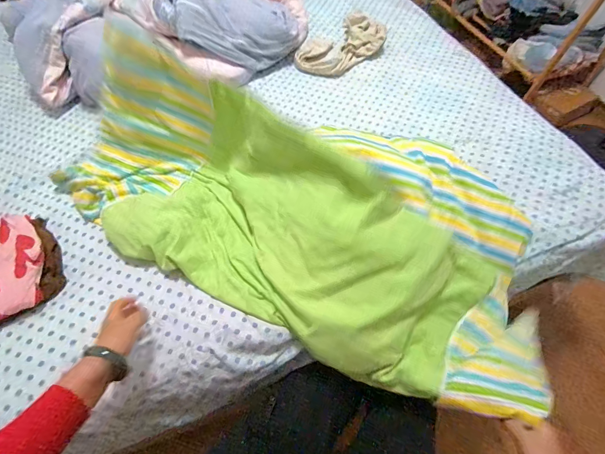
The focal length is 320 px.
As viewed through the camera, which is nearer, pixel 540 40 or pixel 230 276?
pixel 230 276

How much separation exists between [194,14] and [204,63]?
13.4cm

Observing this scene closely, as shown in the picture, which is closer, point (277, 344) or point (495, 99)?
point (277, 344)

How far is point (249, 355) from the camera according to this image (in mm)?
595

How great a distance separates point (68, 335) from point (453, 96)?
1.102 metres

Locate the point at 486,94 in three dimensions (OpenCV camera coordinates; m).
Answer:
(0.535, -0.386, 0.922)

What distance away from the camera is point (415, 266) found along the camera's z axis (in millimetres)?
576

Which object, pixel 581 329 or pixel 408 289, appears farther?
pixel 581 329

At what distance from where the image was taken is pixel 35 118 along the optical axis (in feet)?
3.226

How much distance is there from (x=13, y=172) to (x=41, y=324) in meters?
0.610

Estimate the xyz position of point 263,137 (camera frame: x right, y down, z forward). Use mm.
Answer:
(-76, -176, 625)

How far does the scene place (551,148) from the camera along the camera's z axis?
79.0 centimetres

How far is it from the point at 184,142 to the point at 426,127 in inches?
25.48

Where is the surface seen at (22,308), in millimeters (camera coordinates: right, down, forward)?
(-532, 155, 603)

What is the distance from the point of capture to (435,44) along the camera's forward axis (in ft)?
3.529

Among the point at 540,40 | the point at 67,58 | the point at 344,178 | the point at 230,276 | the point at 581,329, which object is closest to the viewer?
the point at 344,178

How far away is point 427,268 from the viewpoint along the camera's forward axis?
1.935 ft

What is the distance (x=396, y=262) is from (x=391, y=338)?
135 millimetres

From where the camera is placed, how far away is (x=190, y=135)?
800 mm

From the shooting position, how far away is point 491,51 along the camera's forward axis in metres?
1.872

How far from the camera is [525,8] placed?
5.395ft

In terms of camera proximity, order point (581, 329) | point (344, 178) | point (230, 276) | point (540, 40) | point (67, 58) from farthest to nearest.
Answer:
1. point (540, 40)
2. point (581, 329)
3. point (67, 58)
4. point (230, 276)
5. point (344, 178)

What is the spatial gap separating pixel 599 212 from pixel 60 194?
4.193ft
